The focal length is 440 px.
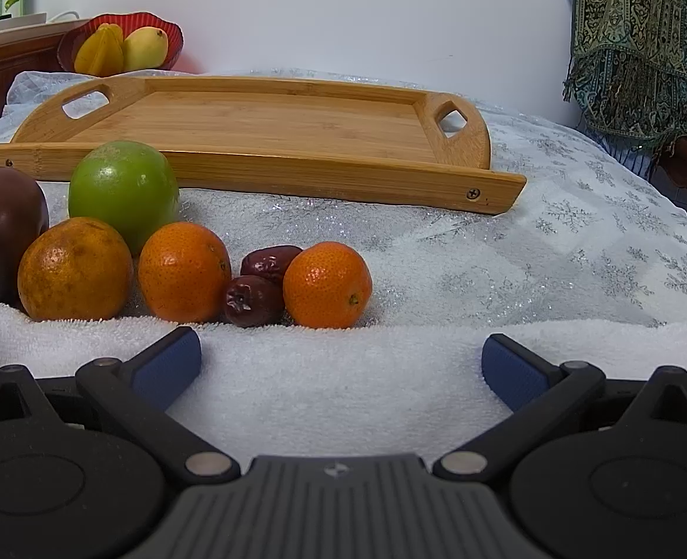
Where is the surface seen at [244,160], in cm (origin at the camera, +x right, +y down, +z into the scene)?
(-5.7, -6.7, 23.7)

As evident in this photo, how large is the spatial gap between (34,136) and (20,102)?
289mm

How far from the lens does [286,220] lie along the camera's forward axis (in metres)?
0.232

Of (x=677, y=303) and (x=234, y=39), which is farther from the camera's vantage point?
(x=234, y=39)

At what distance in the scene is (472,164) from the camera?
25.5 cm

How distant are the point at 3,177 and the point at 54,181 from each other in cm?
11.0

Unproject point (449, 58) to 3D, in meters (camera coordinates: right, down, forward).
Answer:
(0.193, -0.392, 0.698)

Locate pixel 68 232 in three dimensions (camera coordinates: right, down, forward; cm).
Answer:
(-10.7, -1.6, 14.6)

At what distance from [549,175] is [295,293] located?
26.4 cm

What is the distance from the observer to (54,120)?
0.291 metres

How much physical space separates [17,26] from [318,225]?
0.662 m

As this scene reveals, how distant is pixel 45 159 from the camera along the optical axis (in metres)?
0.239

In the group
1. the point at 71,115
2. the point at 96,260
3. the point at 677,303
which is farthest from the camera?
the point at 71,115

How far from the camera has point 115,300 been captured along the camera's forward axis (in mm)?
153

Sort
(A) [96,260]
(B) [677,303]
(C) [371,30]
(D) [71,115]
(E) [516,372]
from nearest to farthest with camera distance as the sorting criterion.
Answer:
(E) [516,372] < (A) [96,260] < (B) [677,303] < (D) [71,115] < (C) [371,30]

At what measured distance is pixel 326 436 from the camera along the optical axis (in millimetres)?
123

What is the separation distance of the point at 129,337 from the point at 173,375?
1.71 inches

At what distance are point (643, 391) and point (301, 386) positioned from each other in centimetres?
9.9

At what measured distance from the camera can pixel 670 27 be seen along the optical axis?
19.98 inches

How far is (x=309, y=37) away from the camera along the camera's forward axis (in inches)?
27.32

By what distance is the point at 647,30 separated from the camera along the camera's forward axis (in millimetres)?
501

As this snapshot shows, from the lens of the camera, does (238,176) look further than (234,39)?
No
